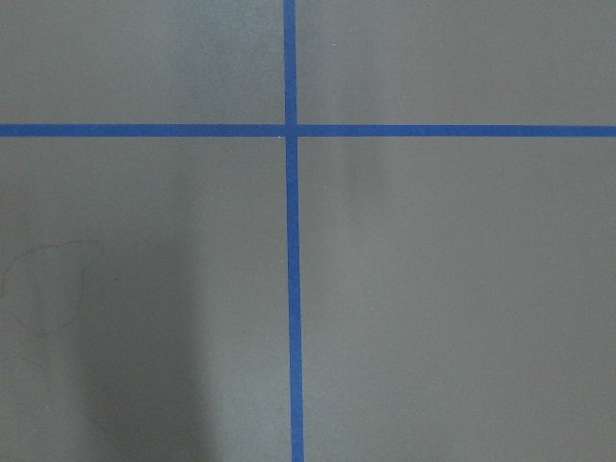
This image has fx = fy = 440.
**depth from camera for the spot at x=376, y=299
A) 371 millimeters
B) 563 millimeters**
A) 371 millimeters

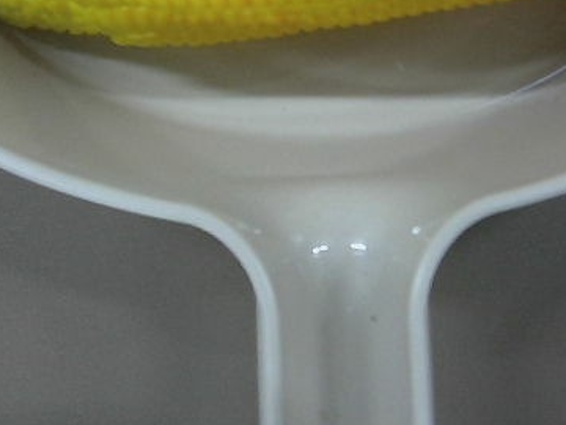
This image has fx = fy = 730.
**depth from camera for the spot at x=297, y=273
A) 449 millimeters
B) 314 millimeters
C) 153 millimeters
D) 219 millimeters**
C) 153 millimeters

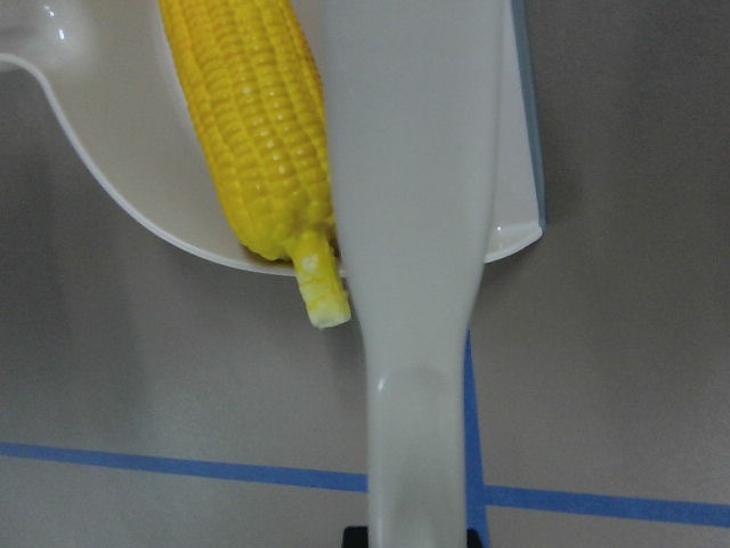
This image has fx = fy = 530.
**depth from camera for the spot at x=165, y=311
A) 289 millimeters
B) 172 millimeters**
A) 289 millimeters

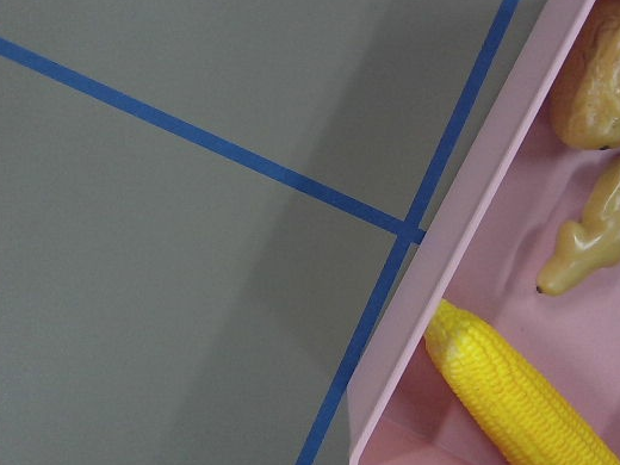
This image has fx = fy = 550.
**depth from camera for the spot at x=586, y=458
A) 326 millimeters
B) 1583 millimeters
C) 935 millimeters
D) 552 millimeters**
A) 326 millimeters

